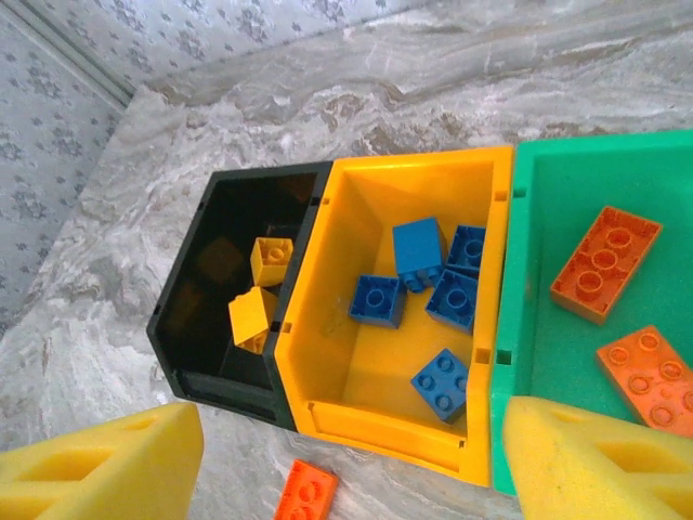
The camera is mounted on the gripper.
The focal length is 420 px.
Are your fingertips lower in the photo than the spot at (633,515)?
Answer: no
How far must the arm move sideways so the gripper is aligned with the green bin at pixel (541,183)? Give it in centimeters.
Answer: 11.3 centimeters right
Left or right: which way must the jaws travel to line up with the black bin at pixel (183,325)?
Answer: left
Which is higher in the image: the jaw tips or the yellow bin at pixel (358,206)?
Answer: the yellow bin at pixel (358,206)
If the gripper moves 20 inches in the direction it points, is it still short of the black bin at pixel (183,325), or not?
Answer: no
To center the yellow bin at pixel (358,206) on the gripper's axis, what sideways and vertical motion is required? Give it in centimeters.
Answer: 0.8 centimeters right; 2.4 centimeters down
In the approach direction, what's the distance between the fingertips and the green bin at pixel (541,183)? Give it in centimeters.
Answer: about 17.3 centimeters
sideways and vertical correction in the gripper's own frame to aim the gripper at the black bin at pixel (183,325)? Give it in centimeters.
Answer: 12.8 centimeters left; 11.3 centimeters down
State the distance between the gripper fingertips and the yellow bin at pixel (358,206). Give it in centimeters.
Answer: about 22.6 centimeters
